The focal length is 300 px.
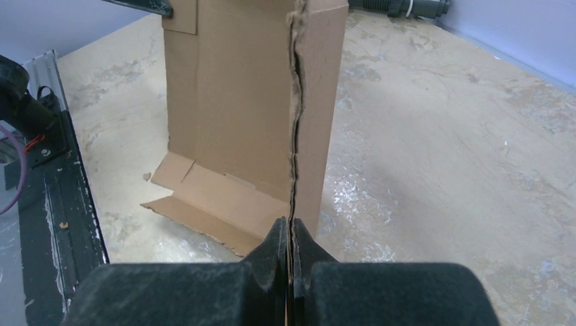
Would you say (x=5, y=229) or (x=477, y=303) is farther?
(x=5, y=229)

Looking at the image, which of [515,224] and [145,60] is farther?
[145,60]

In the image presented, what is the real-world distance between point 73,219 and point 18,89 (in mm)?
249

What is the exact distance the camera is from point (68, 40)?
0.753 m

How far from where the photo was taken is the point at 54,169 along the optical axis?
528 mm

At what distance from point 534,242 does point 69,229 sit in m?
0.642

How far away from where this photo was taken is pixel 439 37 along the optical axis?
0.560 metres

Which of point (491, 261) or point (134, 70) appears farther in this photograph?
point (134, 70)

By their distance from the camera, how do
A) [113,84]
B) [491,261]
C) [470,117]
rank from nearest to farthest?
[491,261] < [470,117] < [113,84]

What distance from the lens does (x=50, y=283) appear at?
1.334 ft

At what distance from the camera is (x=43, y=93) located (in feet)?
2.179

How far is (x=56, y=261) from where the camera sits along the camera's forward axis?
1.391 ft

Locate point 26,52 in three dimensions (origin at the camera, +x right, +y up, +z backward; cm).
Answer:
(-66.9, 28.4, -73.0)

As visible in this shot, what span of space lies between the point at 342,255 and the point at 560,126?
1.203ft

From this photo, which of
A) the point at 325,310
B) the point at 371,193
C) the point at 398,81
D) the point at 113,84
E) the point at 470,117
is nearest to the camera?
the point at 325,310

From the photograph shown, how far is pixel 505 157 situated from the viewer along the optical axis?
40.7 cm

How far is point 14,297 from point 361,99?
0.592 m

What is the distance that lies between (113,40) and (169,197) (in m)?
0.553

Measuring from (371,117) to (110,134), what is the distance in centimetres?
48.6

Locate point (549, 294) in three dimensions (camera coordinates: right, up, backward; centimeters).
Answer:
(27.6, -13.8, -31.4)

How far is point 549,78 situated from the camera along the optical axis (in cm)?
47.4

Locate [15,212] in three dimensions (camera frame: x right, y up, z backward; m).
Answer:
(-0.462, -0.077, -0.485)

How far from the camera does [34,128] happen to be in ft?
1.817
